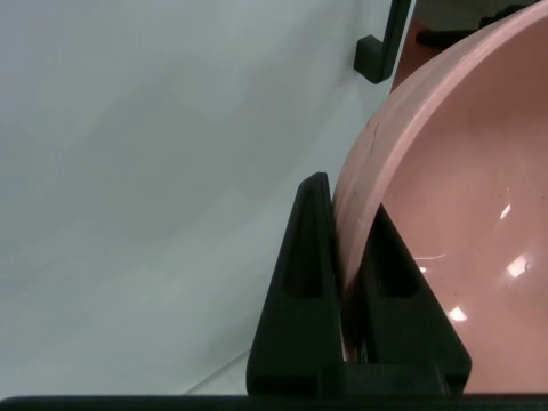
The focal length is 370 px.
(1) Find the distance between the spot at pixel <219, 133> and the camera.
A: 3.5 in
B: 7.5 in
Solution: B
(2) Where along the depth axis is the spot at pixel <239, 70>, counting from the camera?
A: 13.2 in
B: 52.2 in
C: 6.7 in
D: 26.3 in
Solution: C
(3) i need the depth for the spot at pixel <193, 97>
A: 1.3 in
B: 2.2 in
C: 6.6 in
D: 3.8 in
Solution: C
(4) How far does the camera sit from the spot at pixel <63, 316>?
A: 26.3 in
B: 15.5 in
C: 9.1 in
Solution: C
